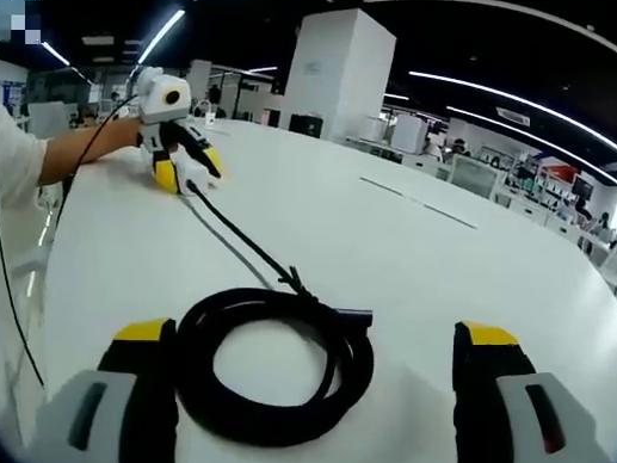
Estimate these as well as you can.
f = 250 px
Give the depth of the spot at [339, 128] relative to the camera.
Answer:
About 301.2 centimetres
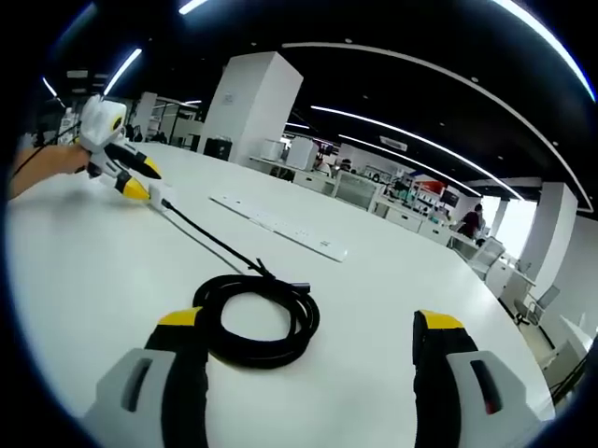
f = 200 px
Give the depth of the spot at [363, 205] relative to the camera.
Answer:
About 195.4 centimetres
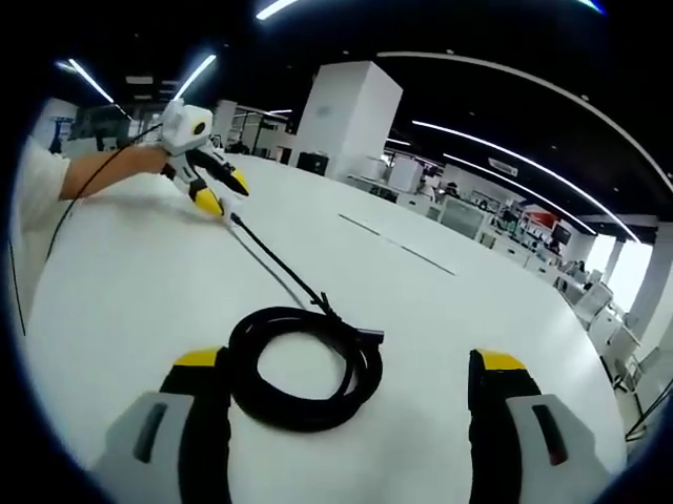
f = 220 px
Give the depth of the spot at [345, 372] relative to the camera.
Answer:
About 12.7 centimetres
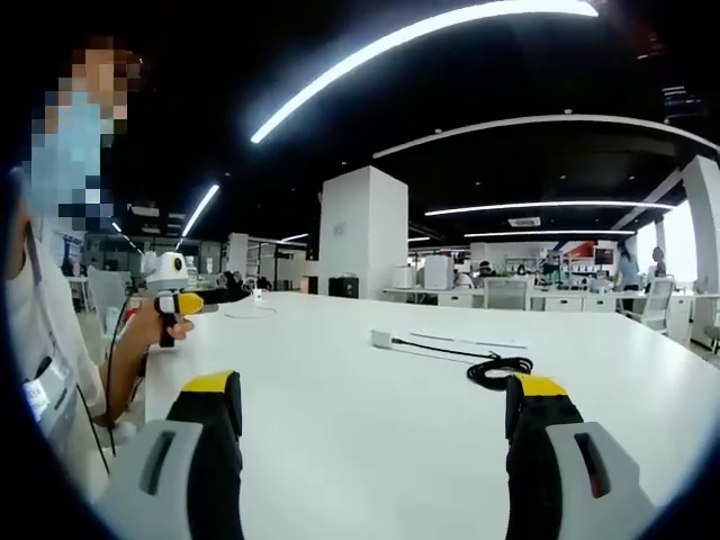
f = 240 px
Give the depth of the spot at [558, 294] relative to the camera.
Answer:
About 190.6 centimetres
